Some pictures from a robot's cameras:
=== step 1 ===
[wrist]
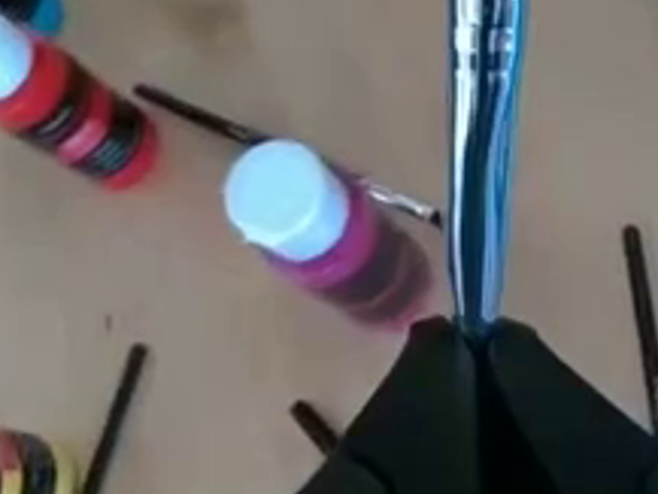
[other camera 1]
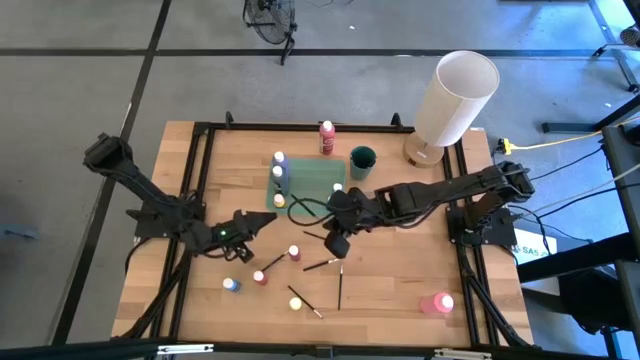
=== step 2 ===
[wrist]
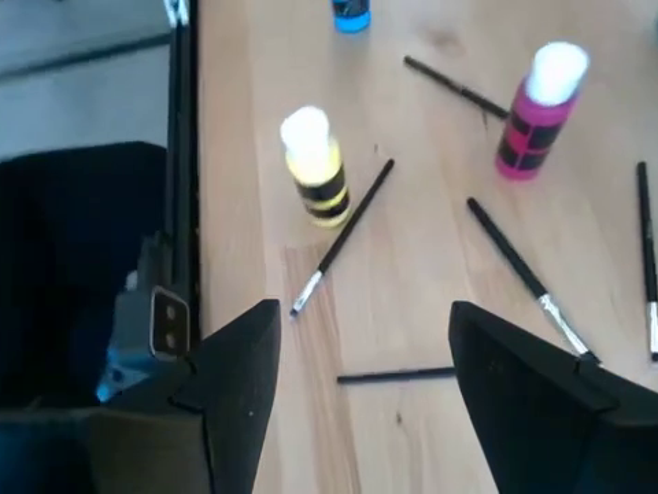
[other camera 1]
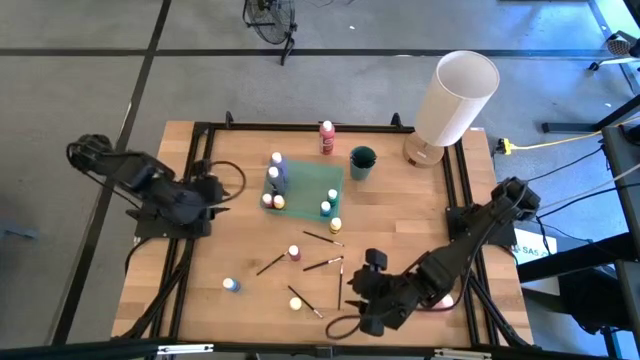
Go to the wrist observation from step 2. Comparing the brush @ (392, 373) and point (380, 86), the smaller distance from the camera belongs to the brush @ (392, 373).
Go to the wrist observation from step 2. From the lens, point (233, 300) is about 0.322 m away.
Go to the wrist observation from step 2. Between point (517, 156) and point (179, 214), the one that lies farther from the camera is point (179, 214).
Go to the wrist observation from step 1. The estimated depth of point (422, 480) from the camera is 0.070 m.
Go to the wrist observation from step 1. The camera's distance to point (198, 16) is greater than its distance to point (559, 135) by 0.065 m.
